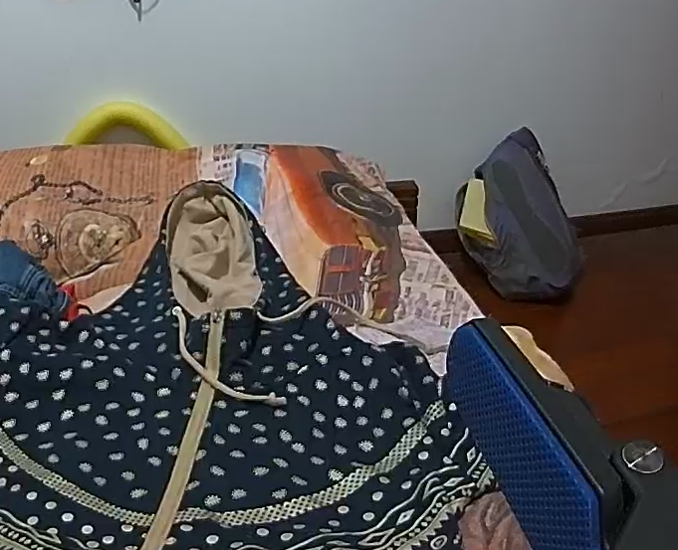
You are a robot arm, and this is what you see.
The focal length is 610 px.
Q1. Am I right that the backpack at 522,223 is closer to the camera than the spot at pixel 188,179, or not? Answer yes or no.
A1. no

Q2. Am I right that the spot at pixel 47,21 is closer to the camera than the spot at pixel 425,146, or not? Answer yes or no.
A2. yes

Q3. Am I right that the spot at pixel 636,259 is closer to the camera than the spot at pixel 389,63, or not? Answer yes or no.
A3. no

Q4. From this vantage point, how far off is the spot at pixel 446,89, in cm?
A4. Somewhere near 174 centimeters.

